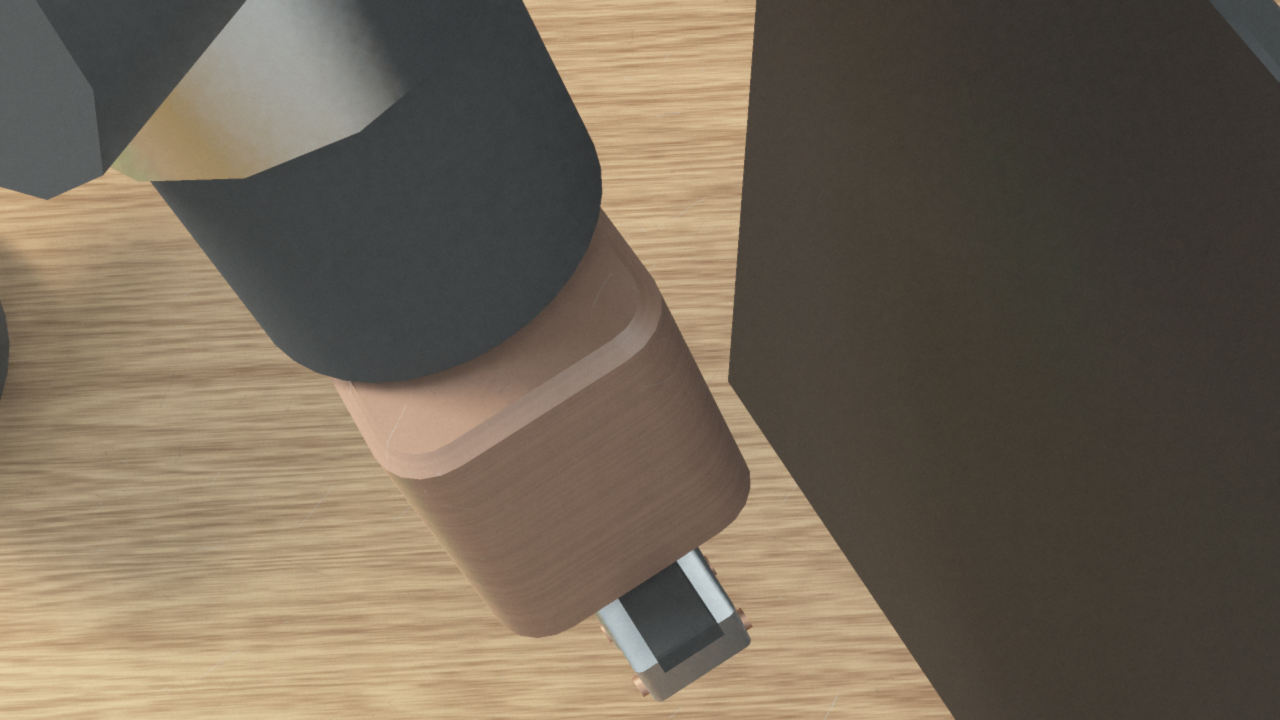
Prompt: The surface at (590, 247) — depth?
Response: 37.0 centimeters

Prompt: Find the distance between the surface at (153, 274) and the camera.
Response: 81.8 centimeters

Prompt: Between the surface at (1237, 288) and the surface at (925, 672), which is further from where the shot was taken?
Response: the surface at (925, 672)

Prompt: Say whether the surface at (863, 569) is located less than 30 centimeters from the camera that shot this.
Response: no

